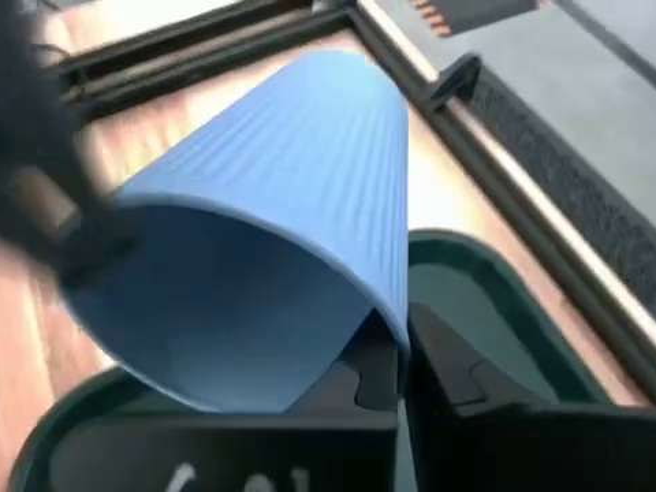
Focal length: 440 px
**Question:** Quick one: depth of the spot at pixel <555, 62> (metres)?
**Answer:** approximately 1.615 m

**Question:** Give the depth of the spot at pixel <410, 360> relative to the camera. (in metres)
**Answer:** approximately 0.084 m

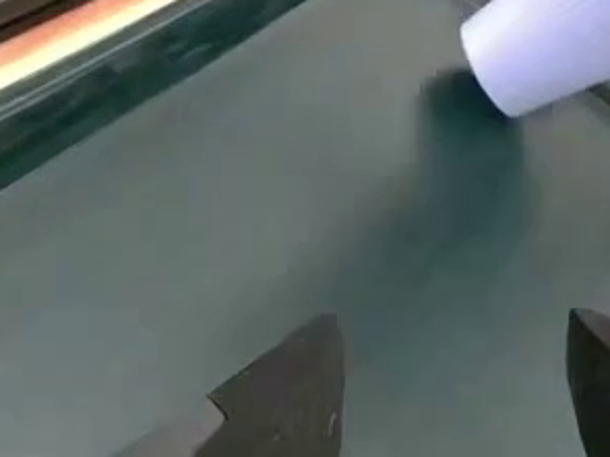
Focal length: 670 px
**Question:** Quick one: depth of the spot at pixel <549, 224> (metres)?
**Answer:** approximately 0.312 m

**Question:** Give the depth of the spot at pixel <172, 104> relative to the camera. (in metres)
**Answer:** approximately 0.285 m

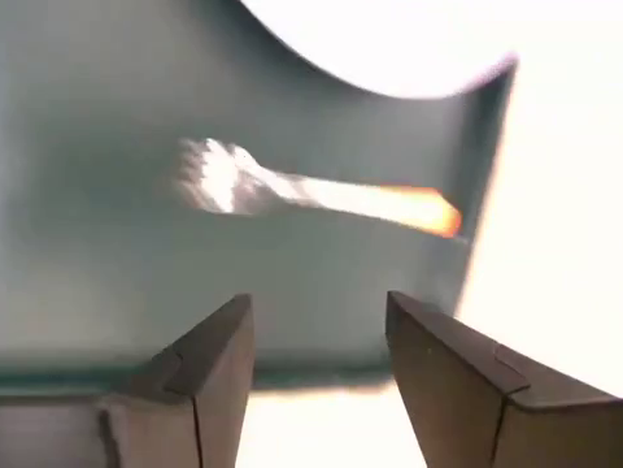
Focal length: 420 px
**Question:** Quick one: depth of the spot at pixel <370, 441> (metres)?
**Answer:** approximately 0.282 m

**Question:** Give the depth of the spot at pixel <566, 235> relative to the camera. (in metres)
**Answer:** approximately 0.333 m

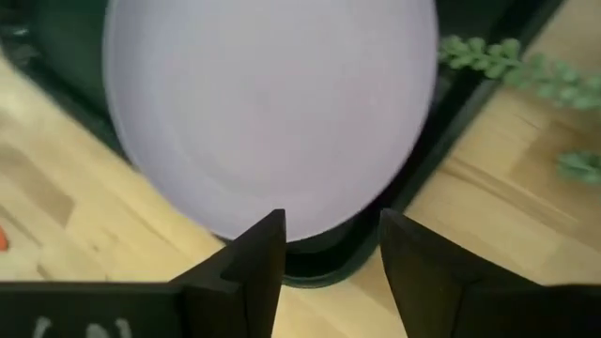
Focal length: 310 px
**Question:** Quick one: depth of the spot at pixel <495, 166> (metres)?
**Answer:** approximately 0.199 m

**Question:** Give the depth of the spot at pixel <177, 156> relative to the camera. (in metres)
**Answer:** approximately 0.269 m

